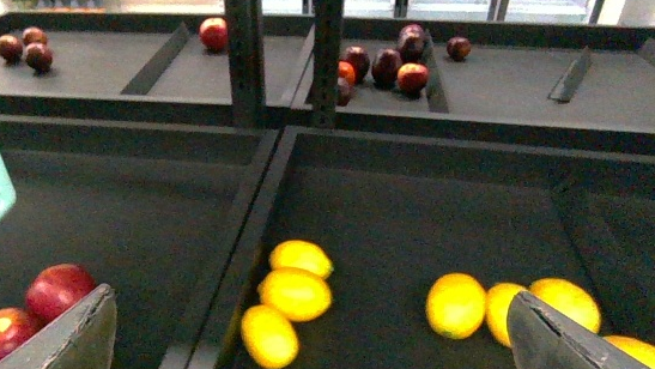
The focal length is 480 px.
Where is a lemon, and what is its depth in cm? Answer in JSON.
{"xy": [456, 301], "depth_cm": 57.5}
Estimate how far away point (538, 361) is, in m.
0.089
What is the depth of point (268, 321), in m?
0.561
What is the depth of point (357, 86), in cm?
116.1
